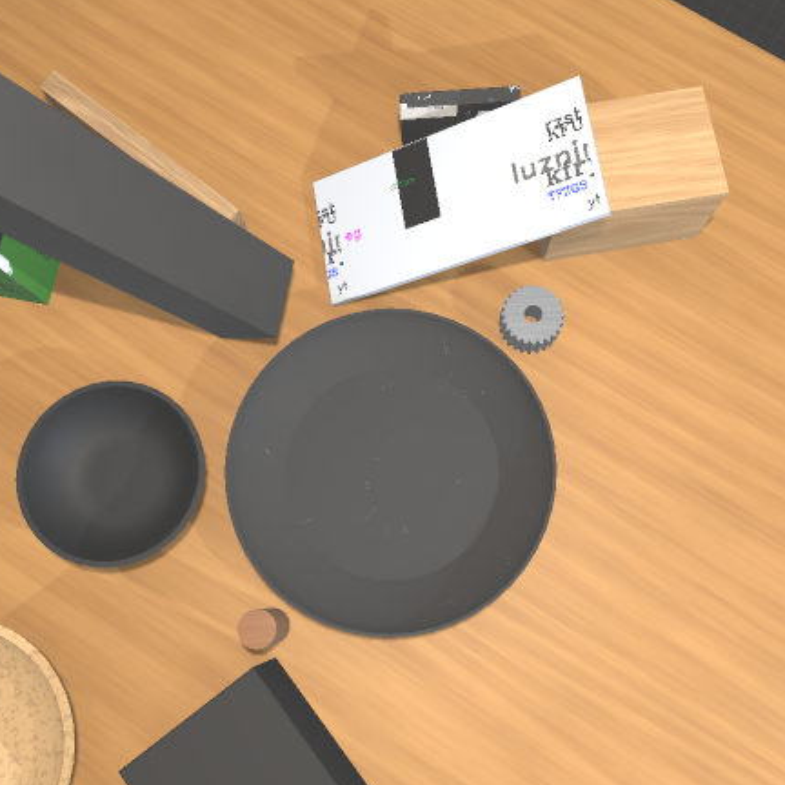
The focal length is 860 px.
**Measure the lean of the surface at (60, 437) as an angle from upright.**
38 degrees

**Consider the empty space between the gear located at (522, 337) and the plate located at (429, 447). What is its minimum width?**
1.0 cm

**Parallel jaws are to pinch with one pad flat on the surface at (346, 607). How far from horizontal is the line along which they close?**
57 degrees

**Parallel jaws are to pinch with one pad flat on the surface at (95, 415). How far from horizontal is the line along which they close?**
43 degrees

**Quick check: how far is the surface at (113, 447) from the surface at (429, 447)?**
16.7 cm

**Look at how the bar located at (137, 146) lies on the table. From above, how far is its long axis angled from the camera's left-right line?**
38 degrees

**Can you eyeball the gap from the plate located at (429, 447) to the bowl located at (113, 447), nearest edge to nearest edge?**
1.0 cm

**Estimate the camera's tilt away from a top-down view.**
14 degrees

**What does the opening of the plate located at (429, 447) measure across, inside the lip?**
16.5 cm

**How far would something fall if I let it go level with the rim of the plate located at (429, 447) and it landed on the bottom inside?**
1.7 cm

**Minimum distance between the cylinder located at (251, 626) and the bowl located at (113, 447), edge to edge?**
5.3 cm

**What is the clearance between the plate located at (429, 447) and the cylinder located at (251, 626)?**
0.7 cm

